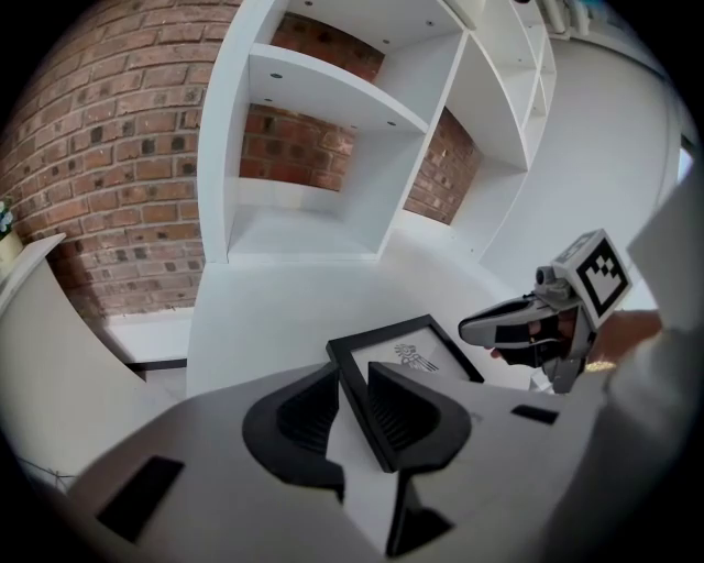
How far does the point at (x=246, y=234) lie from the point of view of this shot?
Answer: approximately 9 inches
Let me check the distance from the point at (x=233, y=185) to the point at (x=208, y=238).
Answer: approximately 5 inches
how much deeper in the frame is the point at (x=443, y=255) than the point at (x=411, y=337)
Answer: approximately 15 inches
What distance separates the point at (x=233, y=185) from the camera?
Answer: approximately 9 inches
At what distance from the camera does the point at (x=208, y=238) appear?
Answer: approximately 6 inches
